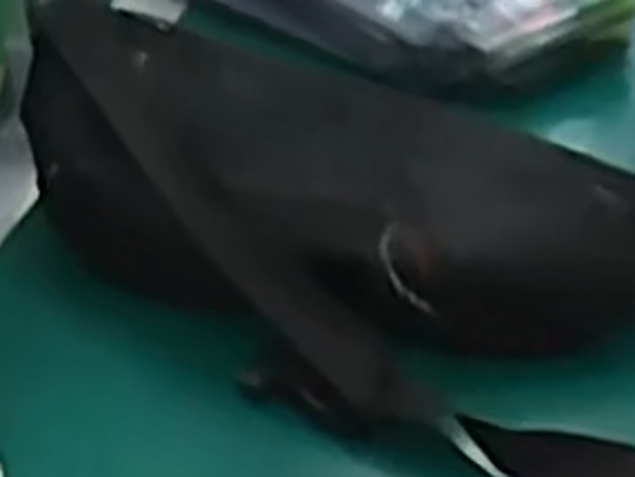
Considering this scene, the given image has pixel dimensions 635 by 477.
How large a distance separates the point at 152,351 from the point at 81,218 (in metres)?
0.066

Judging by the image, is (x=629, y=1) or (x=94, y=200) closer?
(x=94, y=200)

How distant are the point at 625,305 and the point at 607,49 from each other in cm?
21.9

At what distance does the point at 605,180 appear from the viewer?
1.868 ft

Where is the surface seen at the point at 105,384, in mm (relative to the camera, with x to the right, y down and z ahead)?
(-78, 55, 519)

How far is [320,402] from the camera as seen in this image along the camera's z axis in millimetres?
511

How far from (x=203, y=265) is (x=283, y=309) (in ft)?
0.112

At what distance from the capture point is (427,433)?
1.671ft

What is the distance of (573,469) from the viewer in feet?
1.590

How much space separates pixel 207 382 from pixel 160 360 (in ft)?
0.068

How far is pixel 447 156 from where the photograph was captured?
568mm

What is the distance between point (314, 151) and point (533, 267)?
4.12 inches

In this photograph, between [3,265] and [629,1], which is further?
[629,1]

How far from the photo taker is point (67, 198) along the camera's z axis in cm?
56.5

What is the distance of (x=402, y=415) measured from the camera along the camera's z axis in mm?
511

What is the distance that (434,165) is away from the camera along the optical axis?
56.6 centimetres

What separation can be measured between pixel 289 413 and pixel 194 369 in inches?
1.58

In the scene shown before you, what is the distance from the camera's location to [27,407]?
509 mm

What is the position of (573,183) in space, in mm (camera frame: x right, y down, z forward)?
(106, -23, 562)

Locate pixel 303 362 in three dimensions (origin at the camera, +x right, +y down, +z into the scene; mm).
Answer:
(-5, 46, 513)
